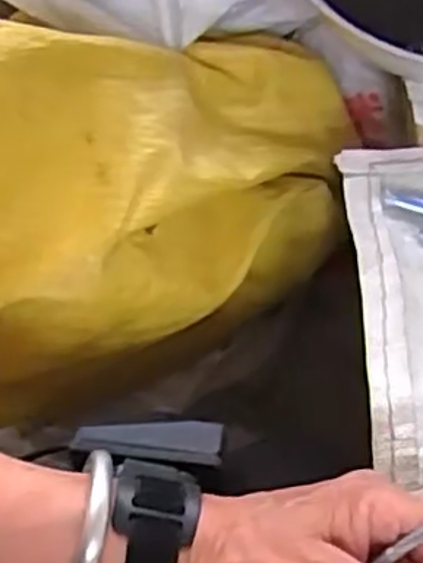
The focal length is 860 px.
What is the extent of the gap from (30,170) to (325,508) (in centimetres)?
23.1

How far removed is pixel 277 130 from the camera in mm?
571

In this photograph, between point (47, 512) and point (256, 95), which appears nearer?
point (47, 512)

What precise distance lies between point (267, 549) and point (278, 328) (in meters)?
0.294

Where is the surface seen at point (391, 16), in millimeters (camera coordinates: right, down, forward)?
(100, -146, 476)

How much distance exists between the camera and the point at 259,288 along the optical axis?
1.894 feet

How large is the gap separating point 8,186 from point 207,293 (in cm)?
12.2

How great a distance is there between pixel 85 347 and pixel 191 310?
0.205ft

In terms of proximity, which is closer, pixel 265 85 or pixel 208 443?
pixel 208 443

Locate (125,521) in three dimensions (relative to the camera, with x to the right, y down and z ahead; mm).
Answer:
(-35, 97, 343)

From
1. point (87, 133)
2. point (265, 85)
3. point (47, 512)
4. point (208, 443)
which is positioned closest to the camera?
point (47, 512)

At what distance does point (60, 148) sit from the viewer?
46.1 cm

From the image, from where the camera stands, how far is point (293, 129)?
0.573 meters

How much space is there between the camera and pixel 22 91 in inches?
17.16

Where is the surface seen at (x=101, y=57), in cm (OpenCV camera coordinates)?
(-5.9, -12.1, 47.3)

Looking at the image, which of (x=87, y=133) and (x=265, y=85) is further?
(x=265, y=85)

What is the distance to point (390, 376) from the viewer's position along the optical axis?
0.401 meters

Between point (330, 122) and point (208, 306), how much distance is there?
186mm

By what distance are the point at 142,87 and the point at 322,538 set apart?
0.919 ft

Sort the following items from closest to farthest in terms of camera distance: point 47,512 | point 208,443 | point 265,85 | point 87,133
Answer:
point 47,512
point 208,443
point 87,133
point 265,85

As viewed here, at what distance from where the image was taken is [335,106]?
1.985 feet

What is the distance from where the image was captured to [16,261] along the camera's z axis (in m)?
0.445

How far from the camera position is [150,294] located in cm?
47.3
